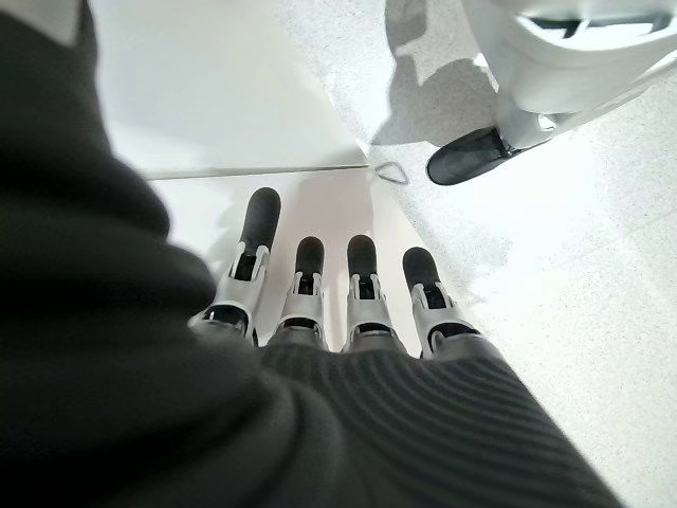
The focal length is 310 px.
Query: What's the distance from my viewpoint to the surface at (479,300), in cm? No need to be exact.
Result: The z-distance from the camera to the surface at (479,300) is 52 centimetres.
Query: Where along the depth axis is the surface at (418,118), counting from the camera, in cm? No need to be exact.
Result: From where the picture was taken, the surface at (418,118) is about 49 centimetres away.
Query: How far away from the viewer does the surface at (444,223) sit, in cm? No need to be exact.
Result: The surface at (444,223) lies at roughly 51 centimetres from the camera.
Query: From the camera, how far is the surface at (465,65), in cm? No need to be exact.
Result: Measured from the camera, the surface at (465,65) is 46 centimetres away.
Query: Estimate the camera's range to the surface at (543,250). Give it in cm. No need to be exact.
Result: The depth of the surface at (543,250) is 48 centimetres.
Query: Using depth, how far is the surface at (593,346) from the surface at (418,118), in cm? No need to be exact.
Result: Measured in 3D, the distance from the surface at (593,346) to the surface at (418,118) is 45 centimetres.
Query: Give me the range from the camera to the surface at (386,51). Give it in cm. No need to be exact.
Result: Measured from the camera, the surface at (386,51) is 48 centimetres away.
